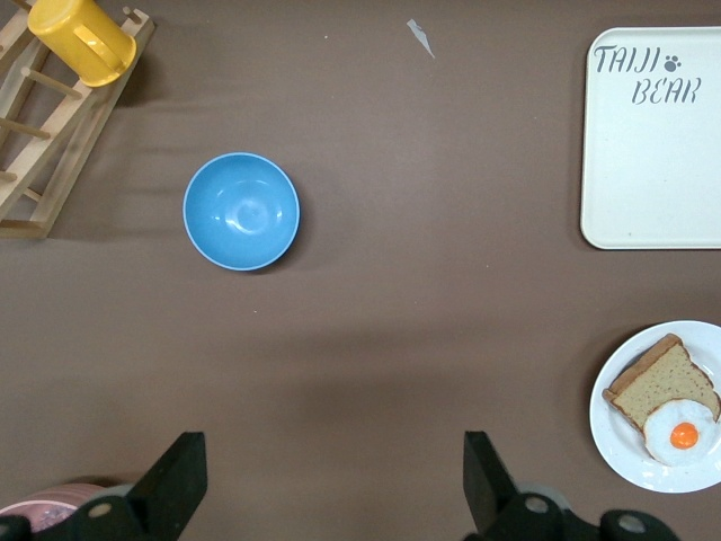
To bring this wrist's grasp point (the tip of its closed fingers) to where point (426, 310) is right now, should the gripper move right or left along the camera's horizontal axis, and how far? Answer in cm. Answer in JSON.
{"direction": "right", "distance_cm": 9.0}

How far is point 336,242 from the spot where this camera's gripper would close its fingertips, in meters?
0.405

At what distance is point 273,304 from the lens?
22.13 inches

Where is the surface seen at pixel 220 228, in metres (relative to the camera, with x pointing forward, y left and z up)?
(0.535, 0.177, 0.058)

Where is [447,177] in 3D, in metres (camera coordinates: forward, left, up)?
(0.547, -0.105, 0.123)

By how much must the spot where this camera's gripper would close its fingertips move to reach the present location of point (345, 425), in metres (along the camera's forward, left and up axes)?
(0.410, 0.014, -0.135)

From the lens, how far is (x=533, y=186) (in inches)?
21.53

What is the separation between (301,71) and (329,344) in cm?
34.4

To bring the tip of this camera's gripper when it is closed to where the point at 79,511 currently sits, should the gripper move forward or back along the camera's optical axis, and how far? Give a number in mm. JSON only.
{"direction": "back", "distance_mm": 59}

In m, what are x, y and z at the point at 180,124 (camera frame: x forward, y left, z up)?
(0.545, 0.230, 0.190)

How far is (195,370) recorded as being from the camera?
22.46 inches

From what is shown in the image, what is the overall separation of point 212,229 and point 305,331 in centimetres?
17.2

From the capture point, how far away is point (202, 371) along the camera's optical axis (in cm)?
57.0

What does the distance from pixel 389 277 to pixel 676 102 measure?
16.40 inches

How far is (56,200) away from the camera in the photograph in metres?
0.540

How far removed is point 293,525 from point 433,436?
0.226 metres

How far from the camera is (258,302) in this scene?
56.2 centimetres

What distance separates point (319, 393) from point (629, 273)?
42.8 cm

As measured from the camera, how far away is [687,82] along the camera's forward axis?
533 mm

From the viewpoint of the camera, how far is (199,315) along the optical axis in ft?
1.852

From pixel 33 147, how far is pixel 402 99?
1.408ft

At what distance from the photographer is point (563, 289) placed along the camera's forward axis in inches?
21.92
